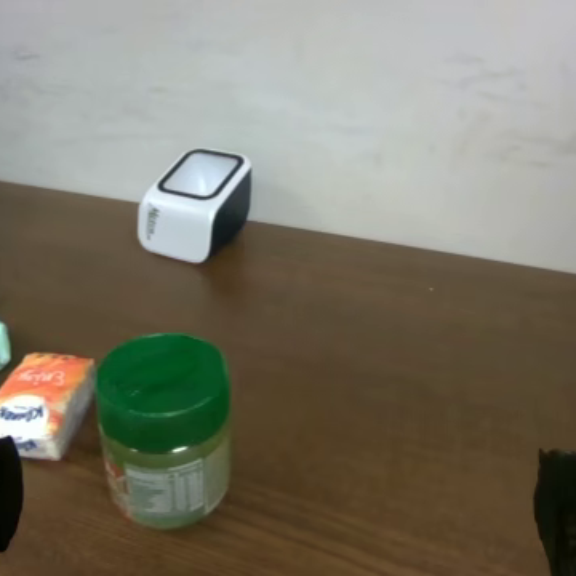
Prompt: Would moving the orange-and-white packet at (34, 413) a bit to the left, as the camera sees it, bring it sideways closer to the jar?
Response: no

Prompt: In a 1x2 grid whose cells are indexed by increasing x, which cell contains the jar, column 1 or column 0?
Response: column 0

